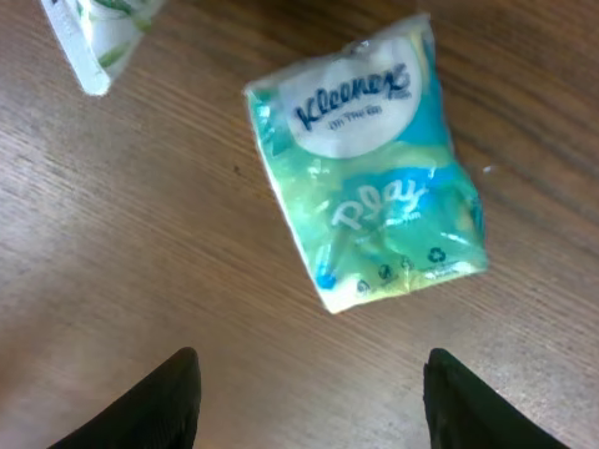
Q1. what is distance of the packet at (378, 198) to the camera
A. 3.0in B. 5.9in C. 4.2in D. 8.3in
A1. C.

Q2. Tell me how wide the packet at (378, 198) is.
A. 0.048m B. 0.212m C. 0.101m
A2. A.

